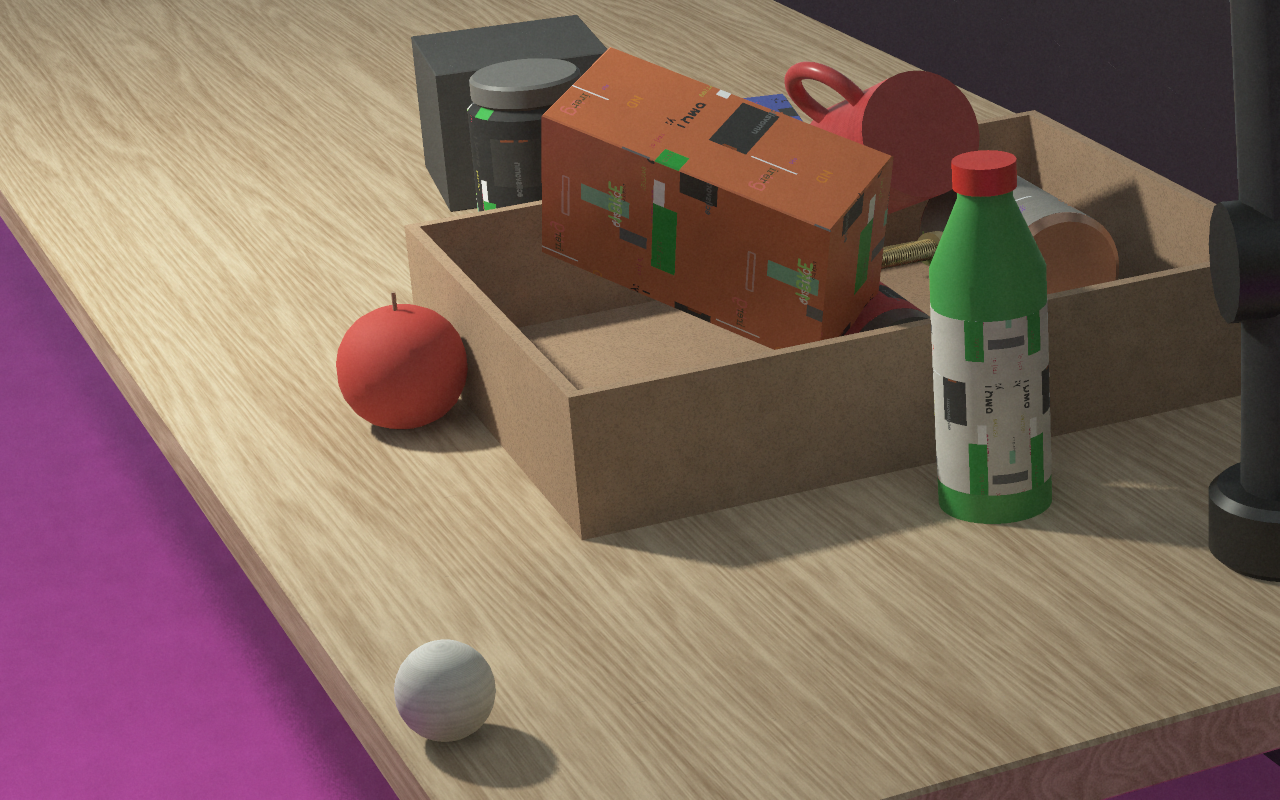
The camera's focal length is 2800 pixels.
**Question:** distance from the ball at column 444, row 690 to the bottle at column 990, row 351? Measure in cm.
**Answer:** about 32 centimeters

**Question:** Is the surface at column 18, row 619 located more distant from the camera compared to the mug at column 896, row 124?
**Answer:** yes

**Question:** Along the viewing direction, how far away is the bottle at column 990, row 351? Measure in cm.
**Answer:** about 131 centimeters

**Question:** Need depth of the box at column 713, row 203 from the camera. Measure in cm.
**Answer:** about 140 centimeters

**Question:** Checking: how far is the box at column 713, row 203 from the mug at column 896, row 124? Measure in cm.
**Answer:** about 20 centimeters

**Question:** I want to know how far the ball at column 444, row 690 is from the camera. Measure in cm.
**Answer:** about 116 centimeters

